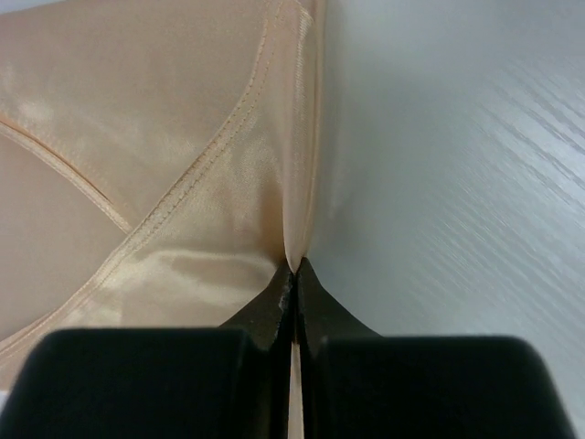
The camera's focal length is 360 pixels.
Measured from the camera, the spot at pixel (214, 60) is 5.6 inches away.
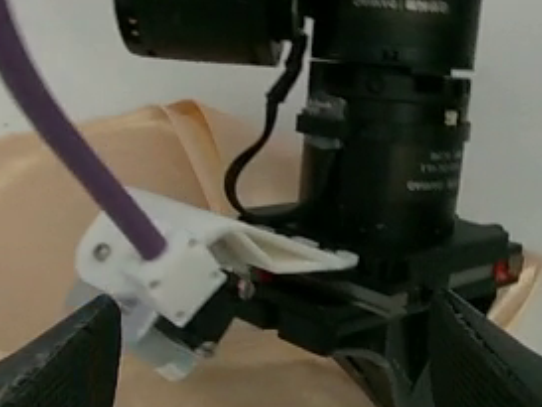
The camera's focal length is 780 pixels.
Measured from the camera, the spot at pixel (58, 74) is 19.2 inches away.
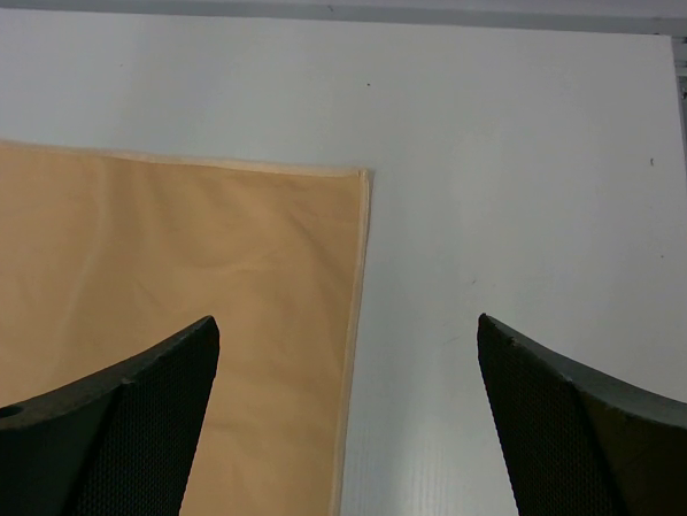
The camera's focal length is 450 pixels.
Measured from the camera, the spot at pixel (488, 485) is 13.1 inches away.
